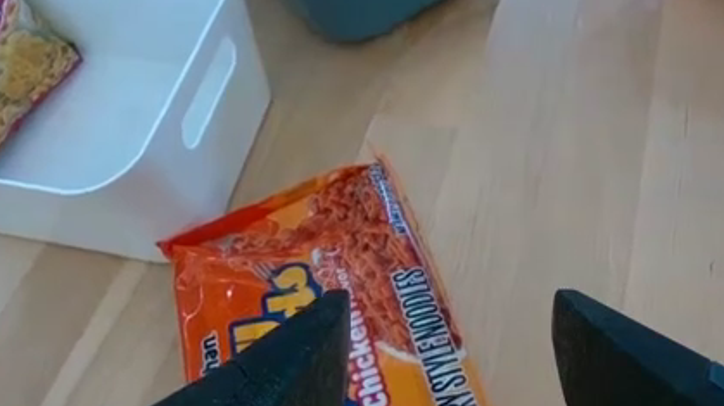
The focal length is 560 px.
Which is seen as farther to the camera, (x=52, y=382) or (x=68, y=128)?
(x=68, y=128)

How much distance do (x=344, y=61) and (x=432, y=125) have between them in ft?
0.236

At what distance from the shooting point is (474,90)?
0.309 meters

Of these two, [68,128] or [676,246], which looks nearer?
[676,246]

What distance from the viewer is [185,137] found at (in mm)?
254

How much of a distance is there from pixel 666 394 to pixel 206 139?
0.740ft

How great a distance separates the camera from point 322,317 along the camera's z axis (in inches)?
3.59

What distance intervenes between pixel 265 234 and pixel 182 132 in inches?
2.18

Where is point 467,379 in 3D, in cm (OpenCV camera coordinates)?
(3.9, 6.5, 20.2)

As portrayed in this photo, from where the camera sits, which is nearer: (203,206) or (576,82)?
(203,206)

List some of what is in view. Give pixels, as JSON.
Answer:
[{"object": "white plastic bin", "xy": [151, 121]}]

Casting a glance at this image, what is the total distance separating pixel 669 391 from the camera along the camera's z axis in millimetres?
65

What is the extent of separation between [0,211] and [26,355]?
0.068 m

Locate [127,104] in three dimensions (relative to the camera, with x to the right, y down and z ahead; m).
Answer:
(-0.138, -0.058, 0.339)

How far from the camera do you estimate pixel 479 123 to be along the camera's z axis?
0.975 feet

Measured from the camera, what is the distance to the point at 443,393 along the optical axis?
0.198 meters

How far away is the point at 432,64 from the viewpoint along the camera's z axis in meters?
0.323

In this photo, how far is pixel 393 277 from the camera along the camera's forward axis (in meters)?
0.220
